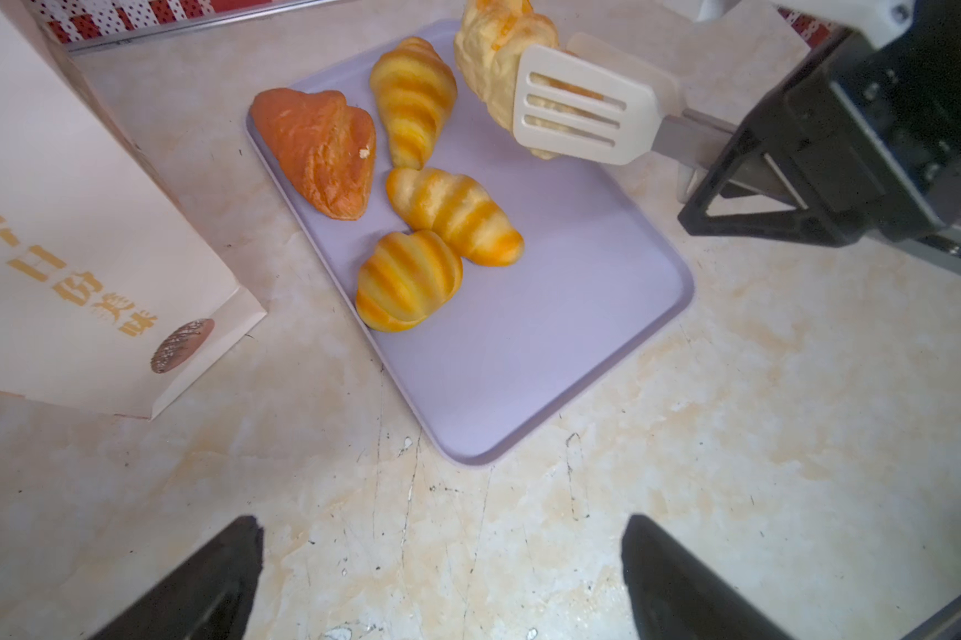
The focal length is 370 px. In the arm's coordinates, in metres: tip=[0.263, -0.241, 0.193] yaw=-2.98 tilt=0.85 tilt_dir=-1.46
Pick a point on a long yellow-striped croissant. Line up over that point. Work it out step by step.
Long yellow-striped croissant: pixel (442, 203)
Spot straight below the gripper: (423, 507)
Gap right in the picture ≈ 0.013 m
Gap up in the picture ≈ 0.215 m
Picture right, in the arm's axes = (cos(yaw), sin(yaw)) = (cos(-2.98), sin(-2.98)) = (-0.987, -0.161)
Picture up, in the arm's axes = (-sin(yaw), cos(yaw)) = (0.161, -0.987)
Move = gap right · picture right + gap up · picture up = 0.013 · (-0.987, -0.161) + 0.215 · (0.161, -0.987) = (0.022, -0.214) m
New position = tip + move = (0.263, -0.241) + (0.022, -0.214) = (0.285, -0.455) m
Distance to move = √(0.022² + (-0.214)²) = 0.215 m
Lined up before the move (within 0.02 m)? 0.215 ≥ 0.02, so no
